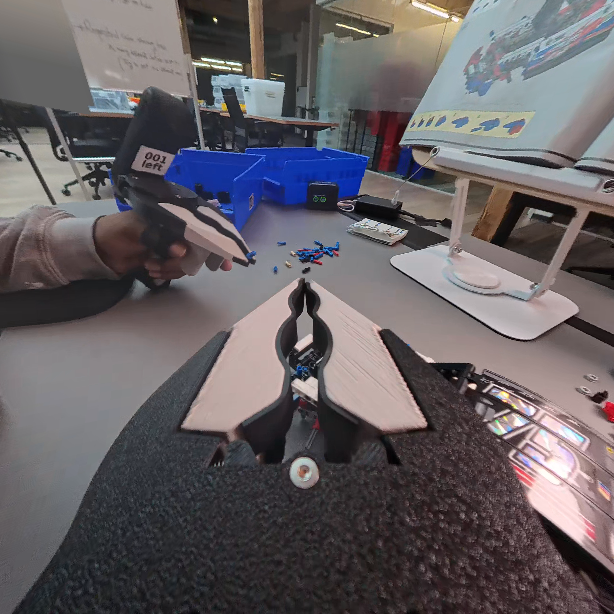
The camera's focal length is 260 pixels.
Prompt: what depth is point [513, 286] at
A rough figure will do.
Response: 15 in

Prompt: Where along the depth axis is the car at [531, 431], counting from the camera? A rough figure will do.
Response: 5 in

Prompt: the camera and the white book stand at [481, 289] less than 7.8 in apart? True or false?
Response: false

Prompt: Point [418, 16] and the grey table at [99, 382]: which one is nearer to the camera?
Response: the grey table at [99, 382]

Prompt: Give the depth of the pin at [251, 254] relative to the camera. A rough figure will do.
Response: 10 in

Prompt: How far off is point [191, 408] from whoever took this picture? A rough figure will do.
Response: 3 in

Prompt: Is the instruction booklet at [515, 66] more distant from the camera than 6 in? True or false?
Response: true

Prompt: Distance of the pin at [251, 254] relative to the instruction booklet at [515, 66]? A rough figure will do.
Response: 14 in

